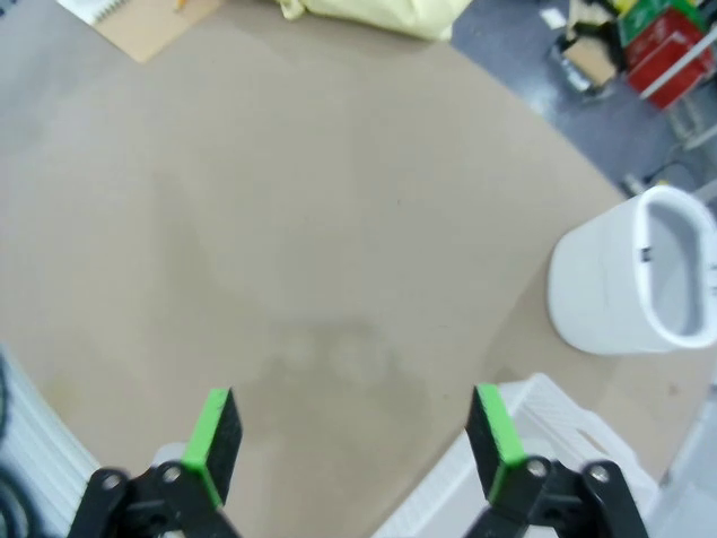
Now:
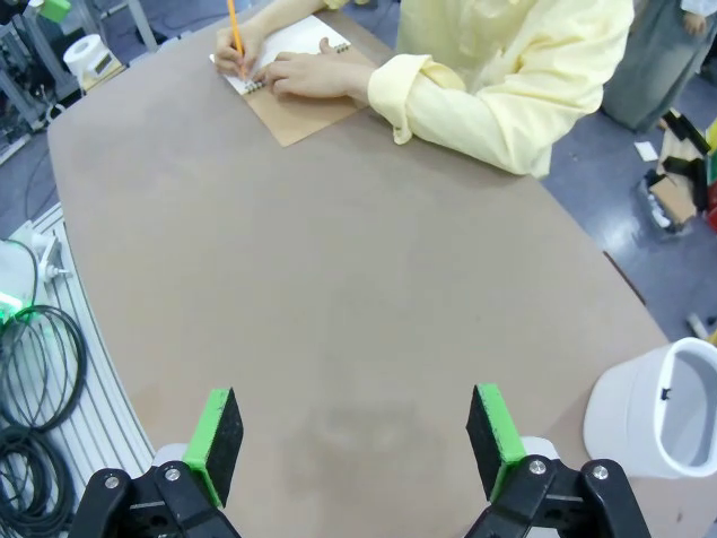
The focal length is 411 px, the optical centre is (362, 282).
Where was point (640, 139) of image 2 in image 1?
[545, 7]
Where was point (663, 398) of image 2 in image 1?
[644, 260]
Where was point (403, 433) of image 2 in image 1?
[343, 353]
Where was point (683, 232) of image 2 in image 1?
[604, 94]
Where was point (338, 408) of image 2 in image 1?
[260, 342]
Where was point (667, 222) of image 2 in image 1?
[586, 85]
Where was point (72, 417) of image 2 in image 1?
[10, 430]
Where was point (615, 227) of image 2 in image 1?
[532, 96]
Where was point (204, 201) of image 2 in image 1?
[68, 147]
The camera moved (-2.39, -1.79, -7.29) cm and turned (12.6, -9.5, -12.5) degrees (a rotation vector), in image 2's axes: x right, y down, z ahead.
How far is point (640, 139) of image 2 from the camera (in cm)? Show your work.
Match in image 1: (545, 7)
Lens distortion: too large to triangulate
Depth: about 176.3 cm
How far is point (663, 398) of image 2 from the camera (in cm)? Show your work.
Match in image 1: (644, 260)
Lens distortion: too large to triangulate
Depth: about 28.9 cm
